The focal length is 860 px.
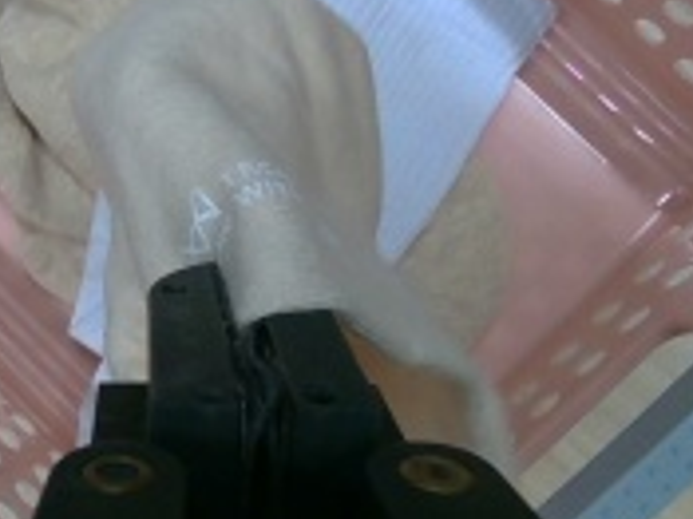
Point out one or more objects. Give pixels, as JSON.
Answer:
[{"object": "beige sock", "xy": [247, 124]}]

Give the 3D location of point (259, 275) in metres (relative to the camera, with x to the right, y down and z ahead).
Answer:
(-0.011, 0.002, 0.112)

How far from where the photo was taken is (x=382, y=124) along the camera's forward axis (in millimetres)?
252

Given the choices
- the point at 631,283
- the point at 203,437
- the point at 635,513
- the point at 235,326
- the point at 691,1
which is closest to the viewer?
the point at 203,437

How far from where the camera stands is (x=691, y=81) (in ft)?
0.832

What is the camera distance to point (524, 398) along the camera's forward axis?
0.811 feet

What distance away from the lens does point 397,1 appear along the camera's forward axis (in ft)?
0.820

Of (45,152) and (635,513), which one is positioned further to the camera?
(45,152)

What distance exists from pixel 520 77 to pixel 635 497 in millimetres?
129

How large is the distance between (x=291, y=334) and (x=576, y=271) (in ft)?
0.626

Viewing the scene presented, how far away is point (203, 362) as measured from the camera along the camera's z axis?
85 millimetres

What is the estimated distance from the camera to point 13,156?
0.234 metres

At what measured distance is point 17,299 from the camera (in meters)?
0.252

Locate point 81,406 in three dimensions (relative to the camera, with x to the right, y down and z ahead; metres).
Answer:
(-0.081, 0.045, 0.253)

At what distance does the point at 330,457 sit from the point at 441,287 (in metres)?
0.185

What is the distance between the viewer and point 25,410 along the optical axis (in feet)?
0.791

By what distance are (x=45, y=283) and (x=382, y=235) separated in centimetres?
10.0

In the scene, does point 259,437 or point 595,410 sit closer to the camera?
point 259,437
